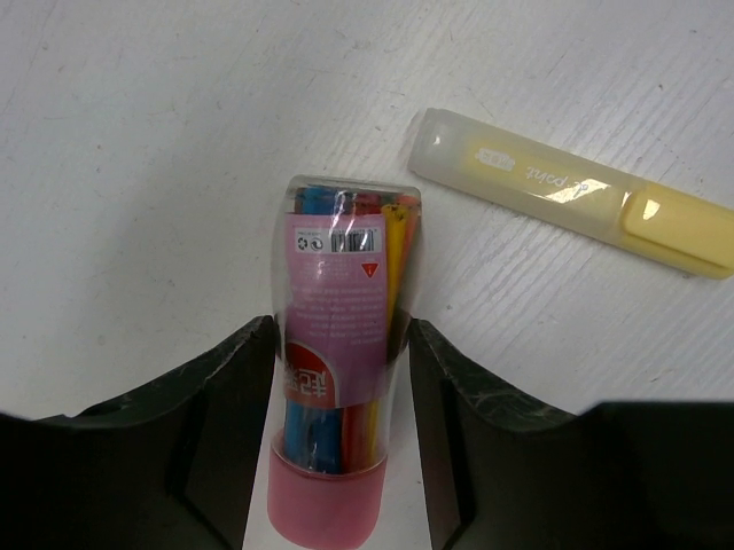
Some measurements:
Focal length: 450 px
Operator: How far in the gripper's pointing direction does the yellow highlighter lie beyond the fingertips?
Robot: Approx. 1.4 inches.
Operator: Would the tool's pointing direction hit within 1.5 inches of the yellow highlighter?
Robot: Nope
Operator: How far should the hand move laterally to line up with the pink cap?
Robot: It comes to 0.2 inches left.
